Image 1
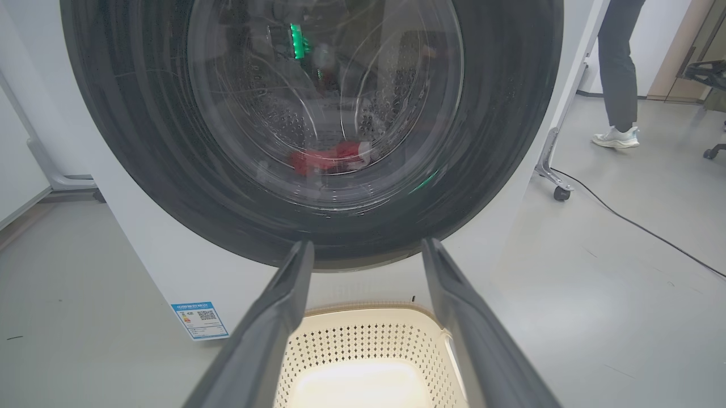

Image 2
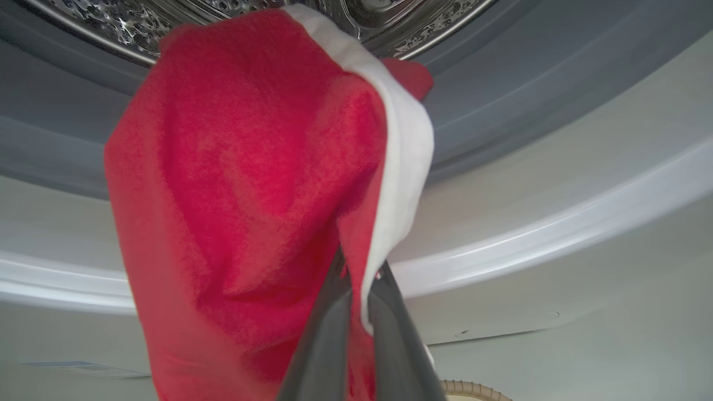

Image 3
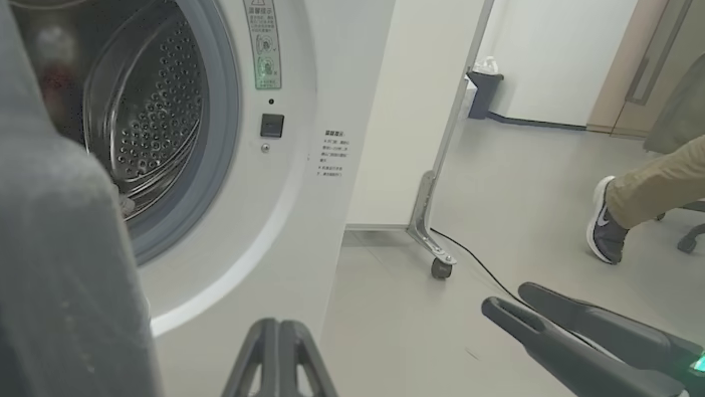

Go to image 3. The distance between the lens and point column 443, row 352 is 106.0 cm.
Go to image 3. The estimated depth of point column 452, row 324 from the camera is 117.4 cm.
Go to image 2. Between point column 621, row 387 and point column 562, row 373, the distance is 8.9 cm.
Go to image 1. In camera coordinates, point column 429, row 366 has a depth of 40.3 cm.
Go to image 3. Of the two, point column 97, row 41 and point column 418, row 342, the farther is point column 418, row 342.
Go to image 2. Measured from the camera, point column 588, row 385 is 33.2 cm away.
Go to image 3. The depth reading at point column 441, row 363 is 101.4 cm.
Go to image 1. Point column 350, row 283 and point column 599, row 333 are 62.7 cm apart.
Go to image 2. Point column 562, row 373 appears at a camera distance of 33.5 cm.
